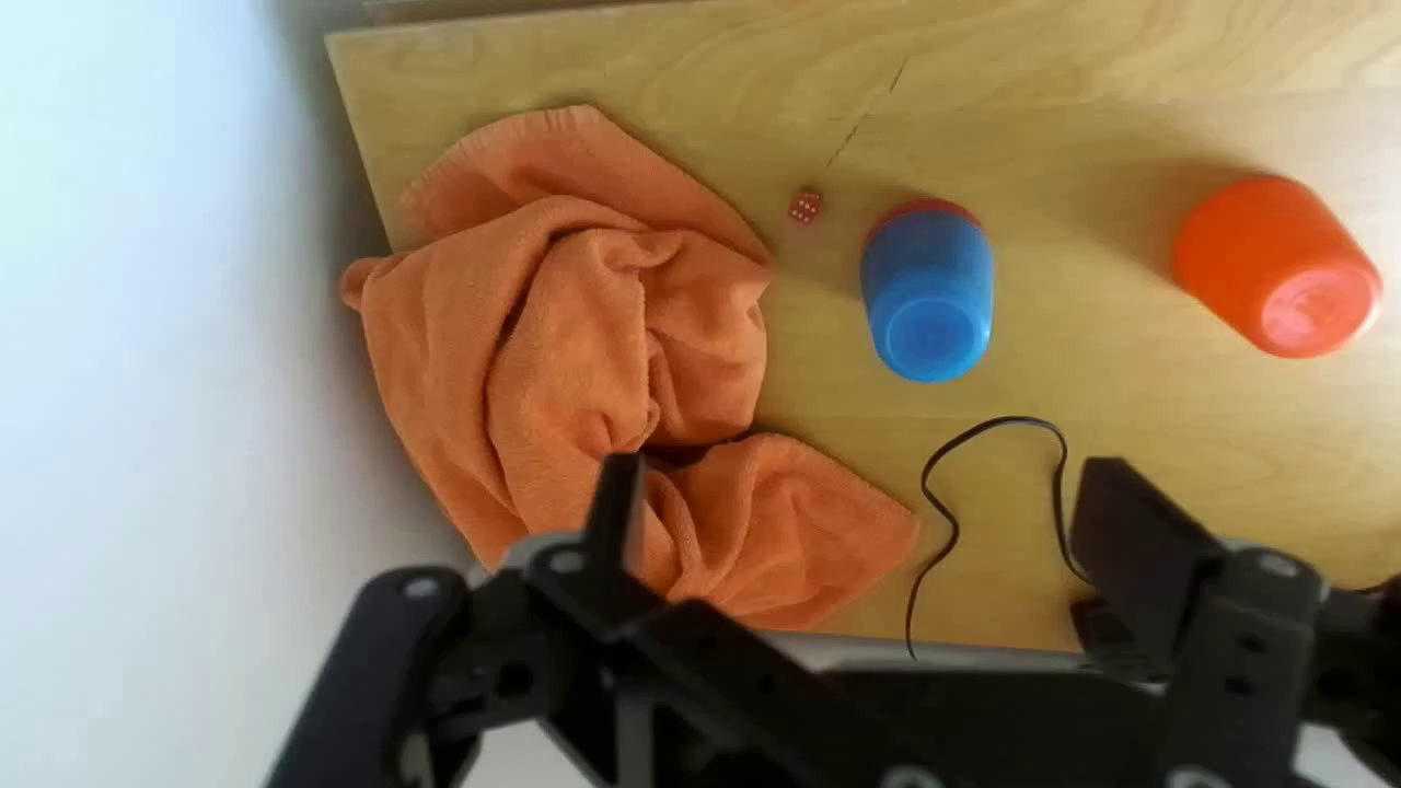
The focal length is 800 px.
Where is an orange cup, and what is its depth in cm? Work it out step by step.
Pixel: (1272, 264)
Edges: (1203, 203), (1360, 332)
Apparent size = √((1360 − 1203)² + (332 − 203)²) = 203 px
Physical size ≈ 10.0 cm
Depth = focal length × physical size ÷ apparent size = 800 × 10.0 ÷ 203 = 39.4 cm
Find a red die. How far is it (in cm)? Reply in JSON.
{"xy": [805, 206], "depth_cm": 46.5}
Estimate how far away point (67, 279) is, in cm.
39.8
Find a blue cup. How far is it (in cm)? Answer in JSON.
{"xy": [926, 258], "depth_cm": 40.7}
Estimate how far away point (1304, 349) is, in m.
0.381
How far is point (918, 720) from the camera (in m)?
0.087
